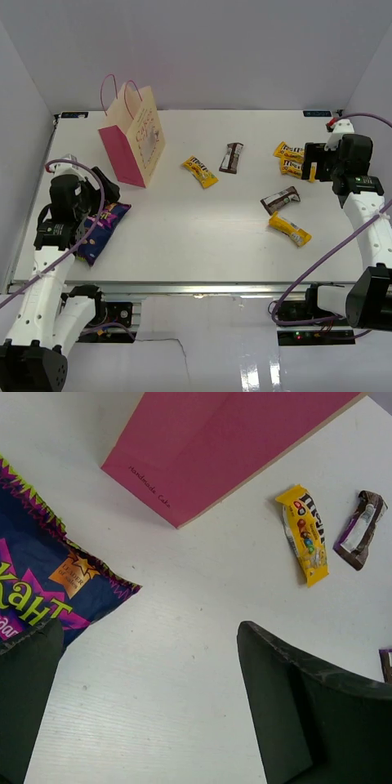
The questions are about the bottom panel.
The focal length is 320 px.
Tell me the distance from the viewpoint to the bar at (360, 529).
48.2 centimeters
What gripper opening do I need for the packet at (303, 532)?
4.8 centimeters
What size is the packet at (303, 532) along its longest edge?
13.4 centimeters
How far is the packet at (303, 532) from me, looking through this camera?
43.4 centimeters
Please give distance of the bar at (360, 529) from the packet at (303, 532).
12.1 centimeters
